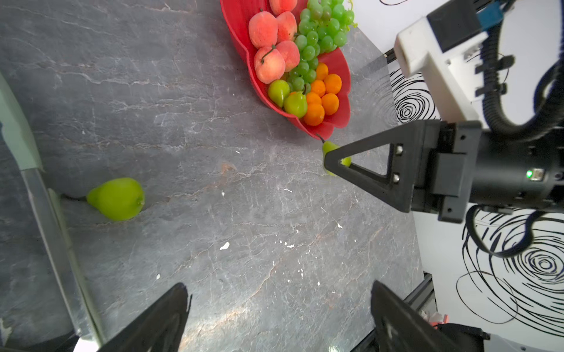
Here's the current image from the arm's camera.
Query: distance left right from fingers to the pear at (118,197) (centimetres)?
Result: Roughly 11.6 centimeters to the left.
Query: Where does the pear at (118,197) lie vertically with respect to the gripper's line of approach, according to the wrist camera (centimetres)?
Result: I'd say 1.2 centimeters up.
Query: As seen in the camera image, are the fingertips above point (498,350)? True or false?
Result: True.
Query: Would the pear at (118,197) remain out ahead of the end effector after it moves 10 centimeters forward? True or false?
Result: False
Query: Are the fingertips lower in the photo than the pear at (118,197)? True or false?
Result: True.
